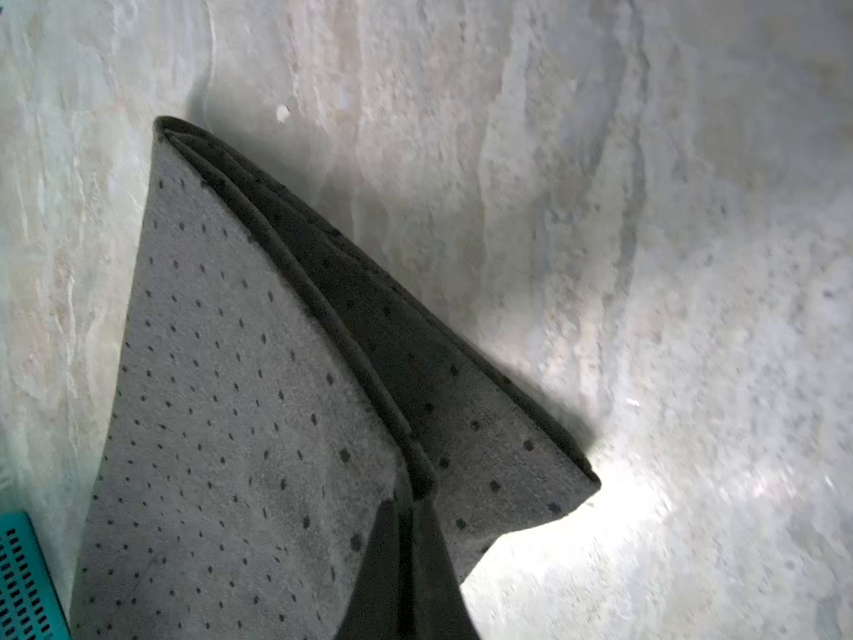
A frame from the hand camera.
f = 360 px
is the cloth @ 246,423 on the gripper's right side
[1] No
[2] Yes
1
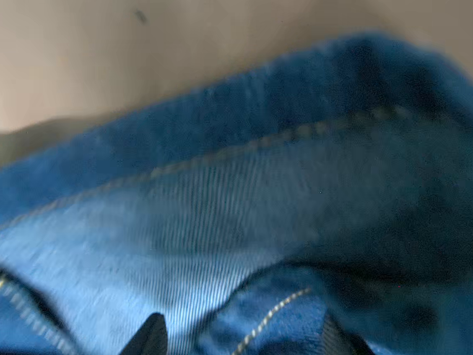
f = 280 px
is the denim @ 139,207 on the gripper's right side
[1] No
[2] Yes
1
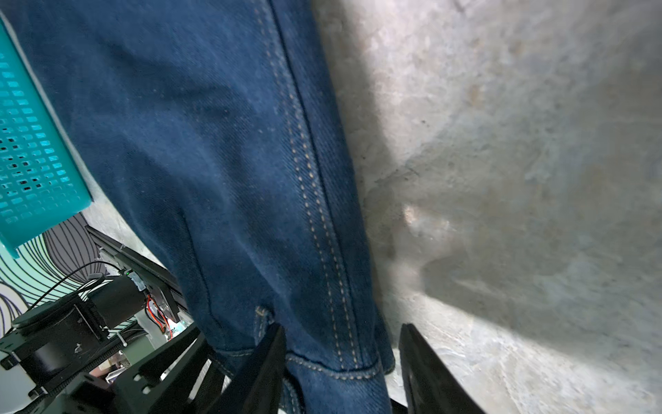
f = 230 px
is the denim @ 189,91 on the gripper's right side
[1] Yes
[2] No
2
